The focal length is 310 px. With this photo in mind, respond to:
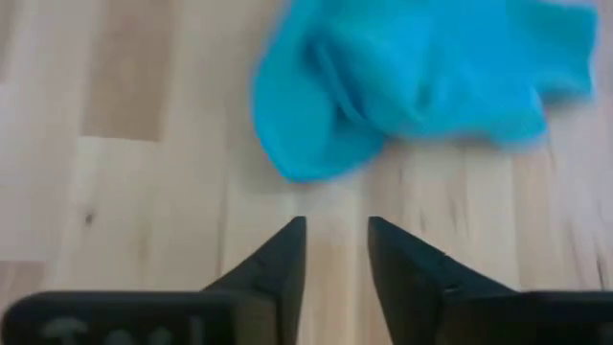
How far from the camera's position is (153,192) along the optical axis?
0.19 m

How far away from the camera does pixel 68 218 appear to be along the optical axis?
0.18 meters

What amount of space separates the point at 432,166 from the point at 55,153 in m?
0.25

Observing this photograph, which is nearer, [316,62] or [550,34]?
[316,62]

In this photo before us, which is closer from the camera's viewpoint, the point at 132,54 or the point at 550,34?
the point at 132,54

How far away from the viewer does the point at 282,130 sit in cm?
18.4

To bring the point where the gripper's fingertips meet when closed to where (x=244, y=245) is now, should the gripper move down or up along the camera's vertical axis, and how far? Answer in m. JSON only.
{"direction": "down", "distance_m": 0.026}

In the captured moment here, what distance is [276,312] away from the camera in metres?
0.05

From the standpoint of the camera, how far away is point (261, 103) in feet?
0.58

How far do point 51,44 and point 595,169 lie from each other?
0.42 metres

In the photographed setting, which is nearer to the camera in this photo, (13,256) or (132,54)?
(13,256)

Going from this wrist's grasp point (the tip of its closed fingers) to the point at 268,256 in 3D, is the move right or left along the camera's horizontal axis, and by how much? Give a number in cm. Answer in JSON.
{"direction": "left", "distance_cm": 2.0}

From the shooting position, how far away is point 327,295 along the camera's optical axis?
7.92 inches

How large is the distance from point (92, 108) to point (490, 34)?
0.29 metres

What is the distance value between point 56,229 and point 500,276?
11.60 inches

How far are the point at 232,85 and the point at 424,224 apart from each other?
6.52 inches

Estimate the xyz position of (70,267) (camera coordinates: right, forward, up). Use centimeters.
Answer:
(-13.4, 17.3, -5.3)

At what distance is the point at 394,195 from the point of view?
221 millimetres

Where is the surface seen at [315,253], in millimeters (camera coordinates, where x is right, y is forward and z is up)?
(5, 204, -52)

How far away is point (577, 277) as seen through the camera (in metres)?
0.24

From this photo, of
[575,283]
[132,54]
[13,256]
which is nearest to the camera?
[13,256]

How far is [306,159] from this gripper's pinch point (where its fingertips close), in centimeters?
8.8

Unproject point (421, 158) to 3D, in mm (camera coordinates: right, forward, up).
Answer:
(84, 230, 12)

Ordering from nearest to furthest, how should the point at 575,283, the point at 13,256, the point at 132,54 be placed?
1. the point at 13,256
2. the point at 132,54
3. the point at 575,283

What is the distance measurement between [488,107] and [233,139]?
6.55 inches

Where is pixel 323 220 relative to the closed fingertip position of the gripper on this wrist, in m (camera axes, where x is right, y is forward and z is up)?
(0.000, 0.099, -0.012)

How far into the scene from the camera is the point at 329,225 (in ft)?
0.68
